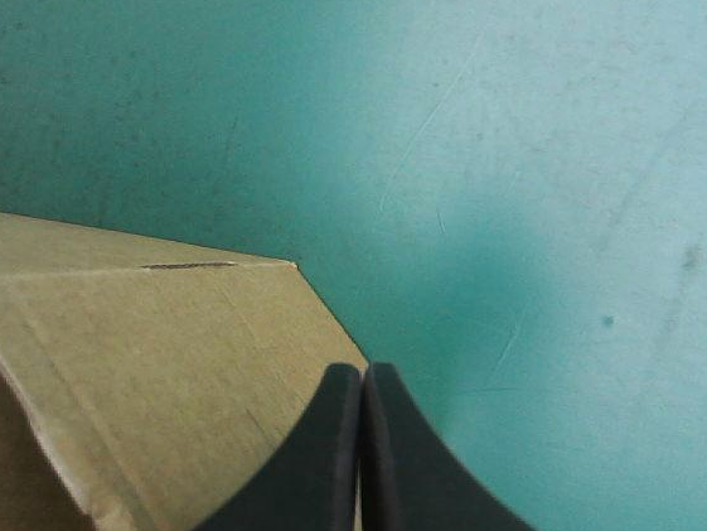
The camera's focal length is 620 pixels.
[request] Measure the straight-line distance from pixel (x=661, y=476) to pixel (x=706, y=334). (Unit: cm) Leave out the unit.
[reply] 5.8
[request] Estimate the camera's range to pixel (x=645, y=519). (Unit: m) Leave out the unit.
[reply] 0.249
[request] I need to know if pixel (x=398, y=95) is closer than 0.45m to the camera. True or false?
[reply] true
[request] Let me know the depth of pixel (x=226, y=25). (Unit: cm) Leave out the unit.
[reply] 26.6
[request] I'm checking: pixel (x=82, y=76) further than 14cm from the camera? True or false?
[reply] true
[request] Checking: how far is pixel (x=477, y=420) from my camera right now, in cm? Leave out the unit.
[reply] 26.0
